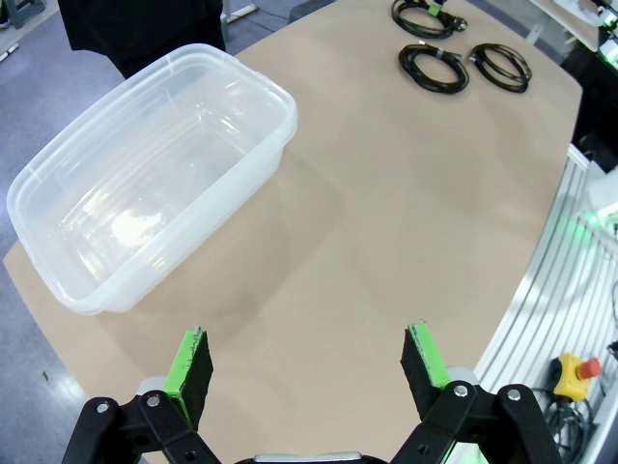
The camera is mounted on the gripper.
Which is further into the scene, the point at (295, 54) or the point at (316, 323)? point at (295, 54)
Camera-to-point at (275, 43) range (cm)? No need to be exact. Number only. 58
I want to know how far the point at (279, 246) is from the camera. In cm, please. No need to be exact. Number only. 43
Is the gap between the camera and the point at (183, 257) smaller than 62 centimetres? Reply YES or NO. YES
